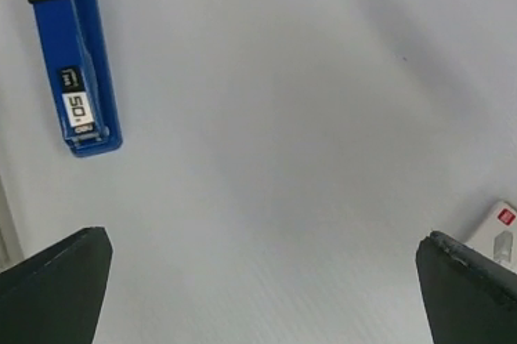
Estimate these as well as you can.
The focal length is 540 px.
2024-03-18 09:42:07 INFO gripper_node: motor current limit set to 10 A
Need to know: does aligning with the slim blue stapler at pixel column 73, row 51 require a leftward move of the jaws? yes
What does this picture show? A blue stapler lies on a pale surface at the upper left, with two dark gripper fingers at the bottom corners and part of a white object with a red mark at the right edge.
How much further along its pointing direction must the tool tip go to reach the level of the slim blue stapler at pixel column 73, row 51? 172 mm
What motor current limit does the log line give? The motor current limit is 10 A.
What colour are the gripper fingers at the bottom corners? Black or very dark grey
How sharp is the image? Somewhat soft and low in detail
